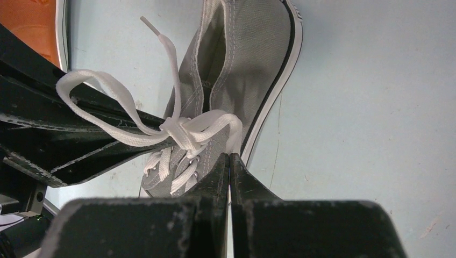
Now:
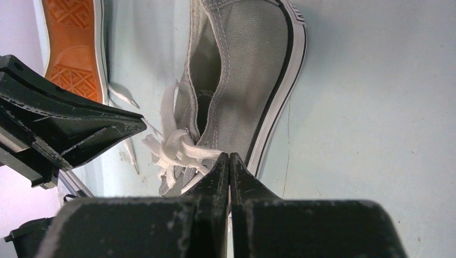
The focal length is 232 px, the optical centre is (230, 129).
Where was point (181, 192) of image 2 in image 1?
[172, 184]
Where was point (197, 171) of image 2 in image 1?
[191, 162]
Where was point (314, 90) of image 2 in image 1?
[305, 84]
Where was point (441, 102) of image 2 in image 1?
[413, 97]
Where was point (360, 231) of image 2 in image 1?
on the gripper
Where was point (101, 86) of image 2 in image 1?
hidden
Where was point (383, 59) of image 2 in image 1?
[369, 59]
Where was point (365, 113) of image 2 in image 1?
[351, 105]
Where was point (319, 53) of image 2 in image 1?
[311, 50]
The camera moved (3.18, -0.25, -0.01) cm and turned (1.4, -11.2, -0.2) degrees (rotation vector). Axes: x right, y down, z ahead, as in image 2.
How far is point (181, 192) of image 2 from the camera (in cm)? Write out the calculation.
Match in image 1: (172, 184)
Lens distortion: small
With the camera's turn undone = (172, 184) rotated by (-1.4, 11.2, 0.2) degrees = (218, 188)
Shift in x = 218 - 181 = 37 px
Pixels from centre = 218 - 230 = -12 px
Depth = (focal length * move right - pixels from centre * move ahead) / shift = (232 * 3.18 - (-12) * (-0.01)) / 37 = (737.76 - 0.12) / 37 = 737.64 / 37 = 19.9 cm
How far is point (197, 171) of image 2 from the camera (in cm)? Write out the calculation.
Match in image 1: (191, 162)
Lens distortion: small
With the camera's turn undone = (191, 162) rotated by (-1.4, 11.2, 0.2) degrees = (237, 167)
Shift in x = 237 - 197 = 40 px
Pixels from centre = 237 - 230 = 7 px
Depth = (focal length * move right - pixels from centre * move ahead) / shift = (232 * 3.18 - 7 * (-0.01)) / 40 = (737.76 - (-0.07)) / 40 = 737.83 / 40 = 18.4 cm
